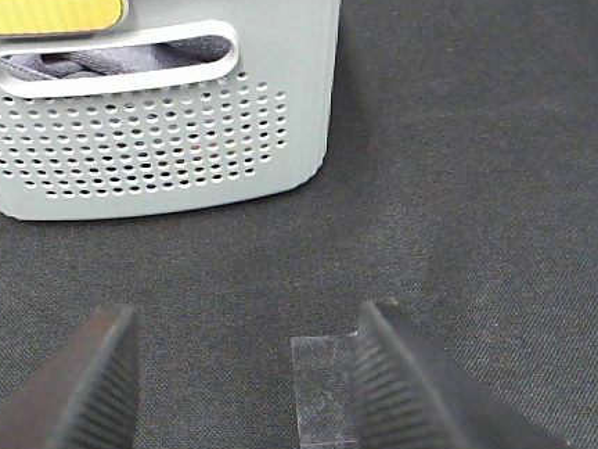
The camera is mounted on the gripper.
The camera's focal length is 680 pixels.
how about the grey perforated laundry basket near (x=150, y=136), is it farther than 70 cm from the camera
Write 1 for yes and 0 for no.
0
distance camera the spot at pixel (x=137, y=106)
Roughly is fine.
Depth: 35 cm.
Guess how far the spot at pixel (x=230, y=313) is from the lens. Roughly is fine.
Somewhere near 41 cm.
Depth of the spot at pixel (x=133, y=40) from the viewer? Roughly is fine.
Estimated at 31 cm.
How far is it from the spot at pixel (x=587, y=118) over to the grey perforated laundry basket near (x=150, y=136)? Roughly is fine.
It's about 31 cm.
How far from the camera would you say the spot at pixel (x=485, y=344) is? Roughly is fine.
Depth: 40 cm.
